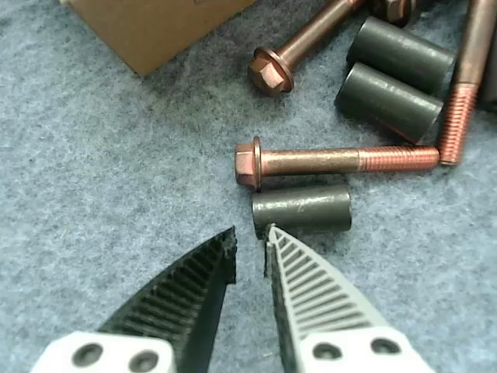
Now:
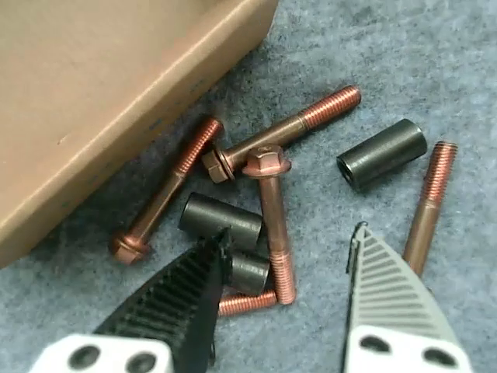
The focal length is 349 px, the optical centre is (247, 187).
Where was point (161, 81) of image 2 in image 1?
out of view
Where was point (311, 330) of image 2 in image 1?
[476, 215]
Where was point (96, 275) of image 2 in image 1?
[214, 115]
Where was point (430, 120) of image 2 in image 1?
out of view
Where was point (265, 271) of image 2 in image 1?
[437, 108]
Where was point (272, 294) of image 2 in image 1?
[433, 152]
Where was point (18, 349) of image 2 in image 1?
[104, 194]
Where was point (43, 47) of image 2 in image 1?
out of view
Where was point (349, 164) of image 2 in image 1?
out of view
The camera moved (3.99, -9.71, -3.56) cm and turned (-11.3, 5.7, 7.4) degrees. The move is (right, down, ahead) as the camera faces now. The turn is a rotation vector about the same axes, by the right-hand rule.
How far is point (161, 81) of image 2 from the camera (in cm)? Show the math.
Same point in image 1: out of view, so can't triangulate
Estimated depth ≈ 11.0 cm
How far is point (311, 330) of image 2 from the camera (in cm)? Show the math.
Same point in image 1: (476, 215)
Lens distortion: small
Corrected for the turn = (476, 215) rotated by (11.3, -5.7, -7.4) degrees = (429, 120)
Shift in y = 120 - 330 = -210 px
Pixels from centre = 120 - 187 = -67 px
Depth = (focal length × move down - pixels from centre × move ahead) / shift = (349 × (-9.71) - (-67) × (-3.56)) / (-210) = (-3388.79 - 238.52) / (-210) = -3627.31 / (-210) = 17.3 cm
